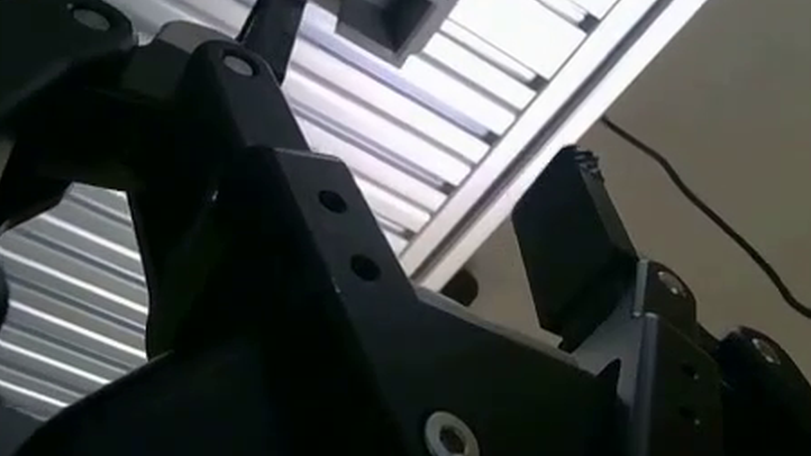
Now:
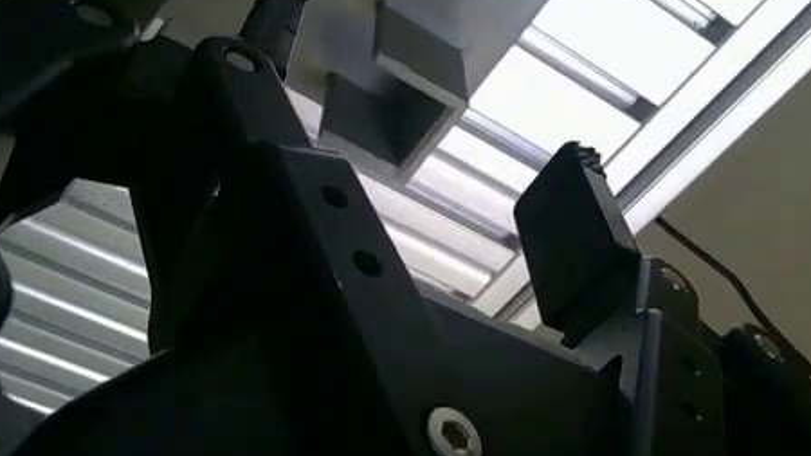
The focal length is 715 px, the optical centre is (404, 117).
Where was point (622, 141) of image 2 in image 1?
[572, 49]
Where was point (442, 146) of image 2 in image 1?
[427, 50]
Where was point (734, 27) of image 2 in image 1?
out of view
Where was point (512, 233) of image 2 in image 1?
[489, 131]
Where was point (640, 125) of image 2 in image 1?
[586, 35]
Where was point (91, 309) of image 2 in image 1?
hidden
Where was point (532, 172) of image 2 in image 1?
[502, 75]
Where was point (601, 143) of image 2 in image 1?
[555, 50]
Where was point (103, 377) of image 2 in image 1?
hidden
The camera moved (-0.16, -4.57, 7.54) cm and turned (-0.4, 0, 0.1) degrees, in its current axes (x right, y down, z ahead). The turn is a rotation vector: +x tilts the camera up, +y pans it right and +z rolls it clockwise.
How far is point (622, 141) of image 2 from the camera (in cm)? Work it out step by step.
Same point in image 1: (572, 49)
Lens distortion: small
Corrected for the turn = (572, 49) rotated by (0.4, 0, -0.1) degrees = (572, 44)
Parallax in y = 44 - 141 = -97 px
Pixels from centre = 44 - 117 = -73 px
Depth = (focal length * move down - pixels from centre * move ahead) / parallax = (715 * (-4.57) - (-73) * 7.54) / (-97) = (-3267.55 - (-550.42)) / (-97) = -2717.13 / (-97) = 28.0 cm
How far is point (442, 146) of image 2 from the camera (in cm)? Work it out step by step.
Same point in image 1: (427, 50)
Lens distortion: small
Corrected for the turn = (427, 50) rotated by (0.4, 0, -0.1) degrees = (427, 45)
Parallax in y = 45 - 146 = -101 px
Pixels from centre = 45 - 117 = -72 px
Depth = (focal length * move down - pixels from centre * move ahead) / parallax = (715 * (-4.57) - (-72) * 7.54) / (-101) = (-3267.55 - (-542.88)) / (-101) = -2724.67 / (-101) = 27.0 cm
